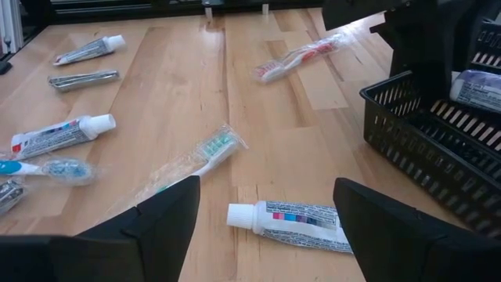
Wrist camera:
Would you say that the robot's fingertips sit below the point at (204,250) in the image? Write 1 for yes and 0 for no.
0
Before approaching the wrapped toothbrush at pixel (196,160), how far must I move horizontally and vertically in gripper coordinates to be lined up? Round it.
left by 6 centimetres, down by 4 centimetres
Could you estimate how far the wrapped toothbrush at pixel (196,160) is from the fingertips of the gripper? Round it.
13 centimetres
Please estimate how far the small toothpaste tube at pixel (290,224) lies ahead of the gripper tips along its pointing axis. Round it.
5 centimetres
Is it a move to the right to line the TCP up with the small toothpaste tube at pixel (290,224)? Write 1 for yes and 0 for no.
1
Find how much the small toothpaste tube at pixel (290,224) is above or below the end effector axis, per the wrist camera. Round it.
down by 6 centimetres
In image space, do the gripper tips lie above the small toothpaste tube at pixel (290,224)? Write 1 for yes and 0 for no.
1
